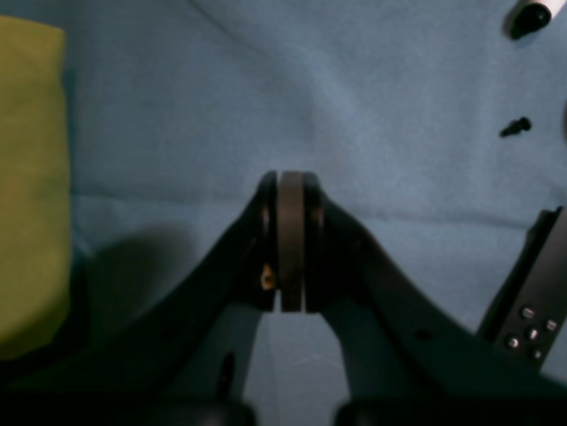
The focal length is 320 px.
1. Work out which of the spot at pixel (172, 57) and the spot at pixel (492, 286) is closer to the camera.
the spot at pixel (172, 57)
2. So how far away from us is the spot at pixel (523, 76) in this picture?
7.7 in
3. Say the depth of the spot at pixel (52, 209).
6.3 in
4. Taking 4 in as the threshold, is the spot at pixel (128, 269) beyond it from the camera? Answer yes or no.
yes
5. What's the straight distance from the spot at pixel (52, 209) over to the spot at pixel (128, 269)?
1.8 in
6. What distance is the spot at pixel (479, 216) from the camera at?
7.9 in
